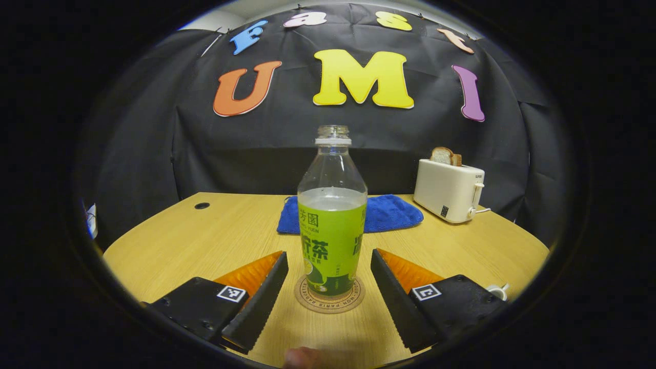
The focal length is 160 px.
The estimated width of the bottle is 50 mm.
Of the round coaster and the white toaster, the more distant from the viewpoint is the white toaster.
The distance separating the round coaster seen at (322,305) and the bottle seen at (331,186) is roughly 147 mm.
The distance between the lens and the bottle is 112 mm.
